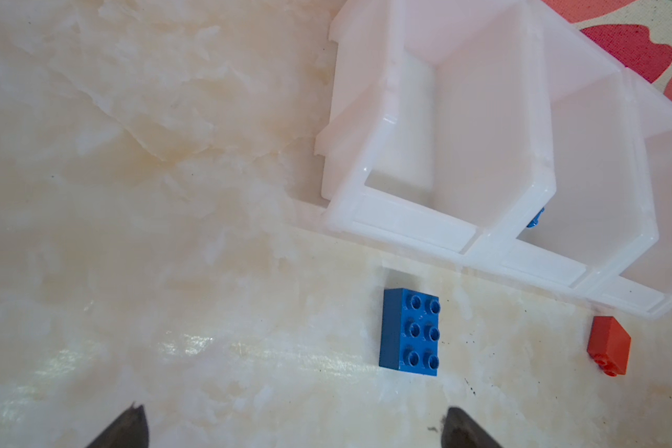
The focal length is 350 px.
Query: From the camera's perspective, does the hand sit right or left of the small red brick at <610, 338>?
Result: left
Query: The blue lego at <411, 336> doesn't move. Which way, right or left, does the small red brick at <610, 338> need to travel in the image to reach it?
Result: left
Query: Looking at the blue lego at <411, 336>, would the small red brick at <610, 338> have to come closer to the camera or go farther from it to end up there?
Result: closer
